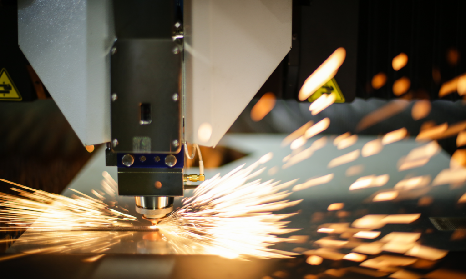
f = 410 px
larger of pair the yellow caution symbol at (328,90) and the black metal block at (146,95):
the black metal block
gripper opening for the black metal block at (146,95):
0.083 m
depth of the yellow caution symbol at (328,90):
0.715 m
